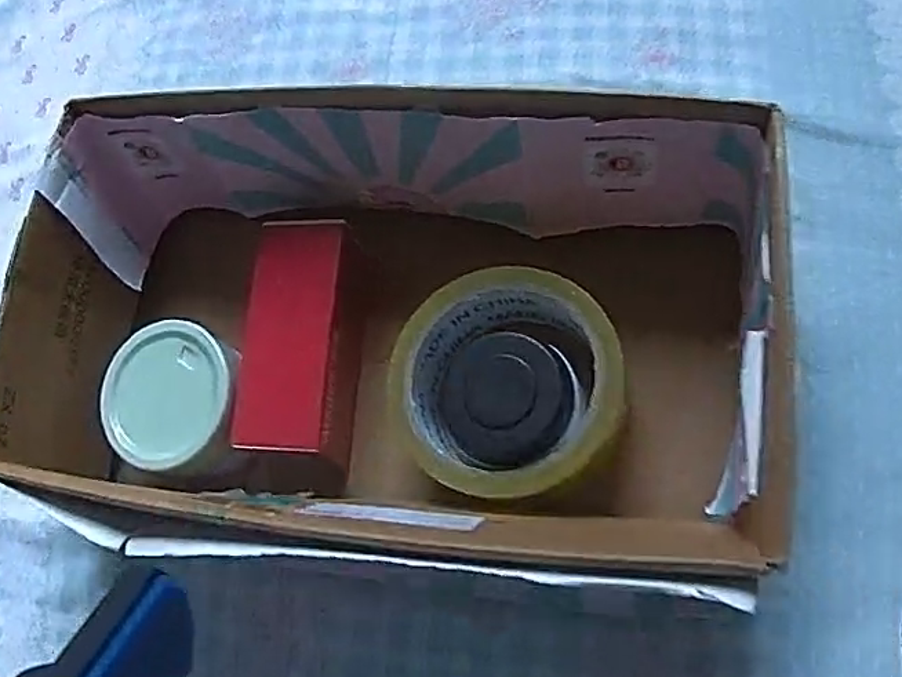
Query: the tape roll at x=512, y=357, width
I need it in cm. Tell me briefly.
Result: The tape roll at x=512, y=357 is approximately 9.1 cm in width.
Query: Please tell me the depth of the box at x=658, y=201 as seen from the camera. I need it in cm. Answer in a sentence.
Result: The z-distance from the camera to the box at x=658, y=201 is 35.5 cm.
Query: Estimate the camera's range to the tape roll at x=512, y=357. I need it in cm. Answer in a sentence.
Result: Relative to the camera, the tape roll at x=512, y=357 sits at a depth of 32.7 cm.
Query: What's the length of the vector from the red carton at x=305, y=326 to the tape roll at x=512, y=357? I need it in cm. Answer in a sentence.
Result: Taking depth into account, the red carton at x=305, y=326 and the tape roll at x=512, y=357 are 9.2 cm apart.
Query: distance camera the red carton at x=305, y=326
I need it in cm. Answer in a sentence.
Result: The z-distance from the camera to the red carton at x=305, y=326 is 34.9 cm.
